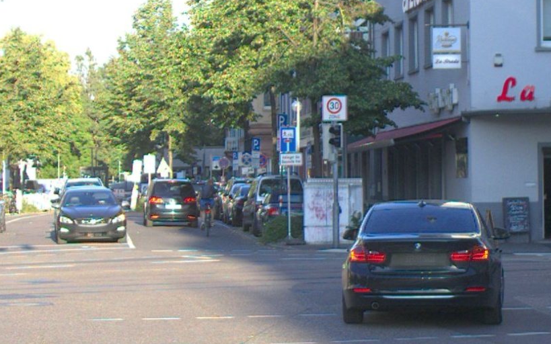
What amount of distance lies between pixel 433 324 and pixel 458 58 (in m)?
32.6

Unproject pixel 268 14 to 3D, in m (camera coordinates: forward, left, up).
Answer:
(60.12, 0.17, 4.08)

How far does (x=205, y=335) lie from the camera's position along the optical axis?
23.3 m

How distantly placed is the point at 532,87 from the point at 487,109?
1225 millimetres

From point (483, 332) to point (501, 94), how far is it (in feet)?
109

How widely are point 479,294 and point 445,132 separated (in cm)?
4045

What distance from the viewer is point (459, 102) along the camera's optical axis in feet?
204

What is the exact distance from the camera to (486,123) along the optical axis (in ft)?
189

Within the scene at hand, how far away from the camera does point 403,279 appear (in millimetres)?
25232

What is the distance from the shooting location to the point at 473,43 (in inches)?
2252

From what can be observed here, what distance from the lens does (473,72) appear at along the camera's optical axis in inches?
2353

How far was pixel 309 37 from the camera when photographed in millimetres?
61032

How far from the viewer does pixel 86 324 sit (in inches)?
963

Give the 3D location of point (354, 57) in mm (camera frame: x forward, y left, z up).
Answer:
(59735, -2019, 2933)

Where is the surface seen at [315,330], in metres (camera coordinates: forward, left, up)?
(24.42, -0.43, -1.67)

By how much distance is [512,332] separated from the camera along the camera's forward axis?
2383 centimetres
